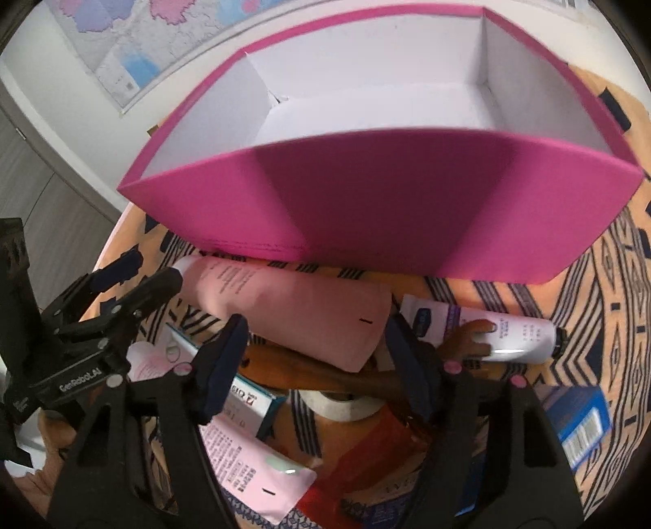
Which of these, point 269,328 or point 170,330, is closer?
point 269,328

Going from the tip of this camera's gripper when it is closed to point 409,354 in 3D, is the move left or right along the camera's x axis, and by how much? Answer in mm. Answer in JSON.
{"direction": "right", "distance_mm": 34}

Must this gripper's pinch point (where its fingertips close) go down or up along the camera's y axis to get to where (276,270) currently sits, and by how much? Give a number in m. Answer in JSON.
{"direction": "up", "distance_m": 0.027}

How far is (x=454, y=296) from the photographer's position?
12.9cm

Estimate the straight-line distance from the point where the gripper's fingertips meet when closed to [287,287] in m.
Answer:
0.030

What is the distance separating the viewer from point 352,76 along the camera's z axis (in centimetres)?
24.2

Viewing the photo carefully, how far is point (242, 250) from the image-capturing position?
0.182 metres

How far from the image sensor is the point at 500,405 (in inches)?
2.07

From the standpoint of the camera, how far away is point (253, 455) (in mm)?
91

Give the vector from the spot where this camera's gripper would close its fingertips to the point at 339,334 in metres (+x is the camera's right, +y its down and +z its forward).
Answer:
(0.011, 0.004, -0.006)

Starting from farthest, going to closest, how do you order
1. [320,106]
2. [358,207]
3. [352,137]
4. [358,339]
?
[320,106]
[358,339]
[358,207]
[352,137]

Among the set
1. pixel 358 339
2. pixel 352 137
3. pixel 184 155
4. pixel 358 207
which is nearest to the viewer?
pixel 352 137

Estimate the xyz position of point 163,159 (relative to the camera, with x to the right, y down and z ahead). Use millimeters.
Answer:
(-132, -84, 178)

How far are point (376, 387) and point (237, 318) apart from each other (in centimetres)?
7.0

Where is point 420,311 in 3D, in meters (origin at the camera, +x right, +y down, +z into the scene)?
(0.057, 0.031, 0.125)

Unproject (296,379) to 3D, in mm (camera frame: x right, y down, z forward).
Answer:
(-10, 65, 120)

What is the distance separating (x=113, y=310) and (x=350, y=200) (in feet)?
0.433

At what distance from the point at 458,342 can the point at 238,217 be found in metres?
0.127

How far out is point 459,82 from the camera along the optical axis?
0.201m

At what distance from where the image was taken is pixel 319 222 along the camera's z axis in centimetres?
11.4

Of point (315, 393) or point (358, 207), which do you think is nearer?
point (358, 207)

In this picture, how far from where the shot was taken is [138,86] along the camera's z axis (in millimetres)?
358

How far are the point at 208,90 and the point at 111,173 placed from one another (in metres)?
1.019

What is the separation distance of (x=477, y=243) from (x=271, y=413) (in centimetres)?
13.9

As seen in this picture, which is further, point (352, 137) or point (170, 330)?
point (170, 330)

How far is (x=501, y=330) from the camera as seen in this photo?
9.4 cm

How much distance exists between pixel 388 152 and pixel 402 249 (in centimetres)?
6.3
